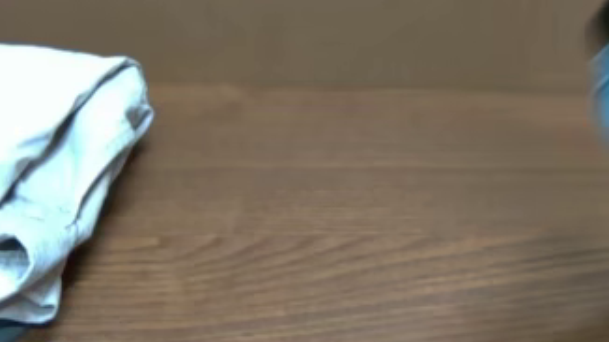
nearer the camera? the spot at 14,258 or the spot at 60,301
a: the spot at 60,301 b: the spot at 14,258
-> b
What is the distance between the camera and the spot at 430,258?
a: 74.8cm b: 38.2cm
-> b
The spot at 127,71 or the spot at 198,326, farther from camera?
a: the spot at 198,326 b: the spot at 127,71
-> b
